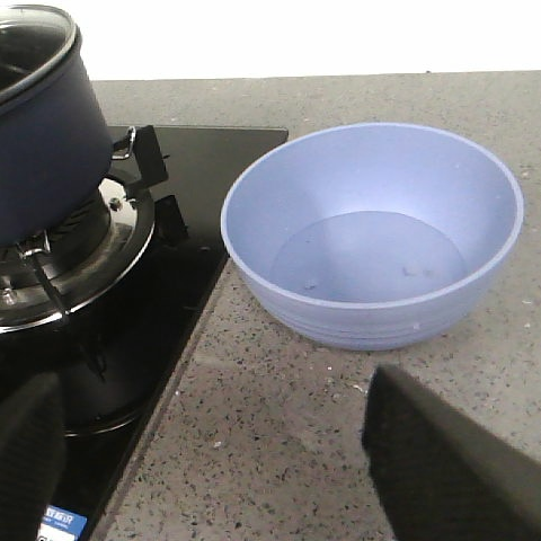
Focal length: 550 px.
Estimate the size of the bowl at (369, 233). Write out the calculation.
Real size ≈ 13.6 cm
Edges: (223, 236), (516, 236)
Size in the image = 516 − 223 = 293 px
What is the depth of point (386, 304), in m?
0.234
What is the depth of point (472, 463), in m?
0.077
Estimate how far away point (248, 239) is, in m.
0.317
